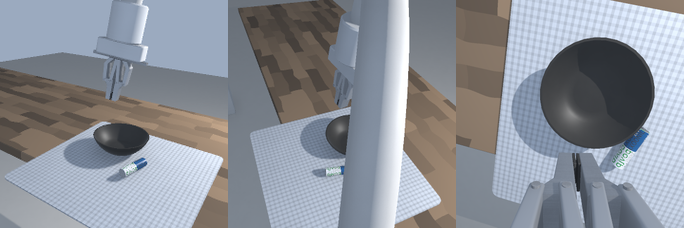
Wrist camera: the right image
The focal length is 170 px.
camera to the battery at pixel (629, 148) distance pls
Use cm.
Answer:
Depth: 25.2 centimetres.
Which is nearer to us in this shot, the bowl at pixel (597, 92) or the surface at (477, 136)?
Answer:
The bowl at pixel (597, 92) sits closer.
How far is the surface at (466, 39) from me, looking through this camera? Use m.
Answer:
That's 0.253 metres.
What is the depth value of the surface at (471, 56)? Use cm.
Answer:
The surface at (471, 56) sits about 26.0 centimetres away.
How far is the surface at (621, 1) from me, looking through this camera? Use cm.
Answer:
Estimated at 22.1 centimetres.
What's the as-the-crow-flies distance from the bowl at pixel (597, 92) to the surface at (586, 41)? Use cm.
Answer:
~7.8 centimetres
